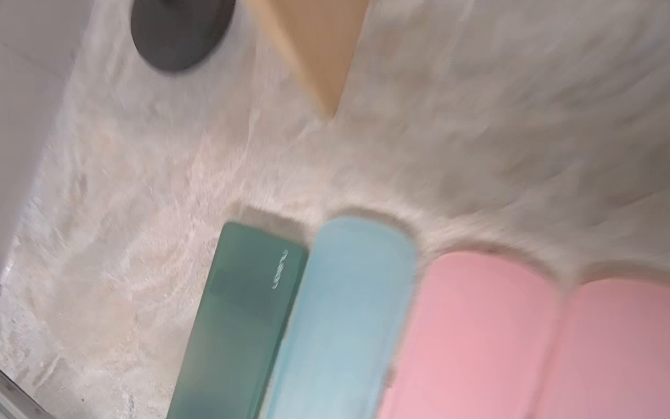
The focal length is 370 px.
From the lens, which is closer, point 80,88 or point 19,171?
point 80,88

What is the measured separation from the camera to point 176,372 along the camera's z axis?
1.013 ft

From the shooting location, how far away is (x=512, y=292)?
254 millimetres

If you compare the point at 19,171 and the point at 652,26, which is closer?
the point at 652,26

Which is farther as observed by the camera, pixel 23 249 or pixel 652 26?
pixel 23 249

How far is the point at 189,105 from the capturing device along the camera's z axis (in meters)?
0.352

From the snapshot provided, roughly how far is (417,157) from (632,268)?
0.140m

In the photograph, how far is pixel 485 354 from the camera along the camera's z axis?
251mm

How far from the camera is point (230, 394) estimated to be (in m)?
0.283

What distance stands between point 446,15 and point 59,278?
17.01 inches

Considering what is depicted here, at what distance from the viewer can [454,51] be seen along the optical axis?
0.962 feet

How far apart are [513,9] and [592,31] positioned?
0.049 m

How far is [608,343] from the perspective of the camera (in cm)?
23.7

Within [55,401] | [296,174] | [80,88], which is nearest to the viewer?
[296,174]

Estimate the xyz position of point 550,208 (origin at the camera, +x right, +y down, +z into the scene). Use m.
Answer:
(0.133, 0.002, 0.259)

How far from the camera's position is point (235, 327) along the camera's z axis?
0.296 meters

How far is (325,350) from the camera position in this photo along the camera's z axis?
27.8 centimetres

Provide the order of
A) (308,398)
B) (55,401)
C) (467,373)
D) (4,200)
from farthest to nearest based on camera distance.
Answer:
(4,200) → (55,401) → (308,398) → (467,373)

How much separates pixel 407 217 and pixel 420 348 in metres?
0.087

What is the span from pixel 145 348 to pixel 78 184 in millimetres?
189

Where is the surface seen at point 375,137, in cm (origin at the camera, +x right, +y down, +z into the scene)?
(2.8, -4.9, 29.7)

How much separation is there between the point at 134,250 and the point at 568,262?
0.355m

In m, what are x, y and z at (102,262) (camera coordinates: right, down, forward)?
(-0.243, 0.050, 0.351)
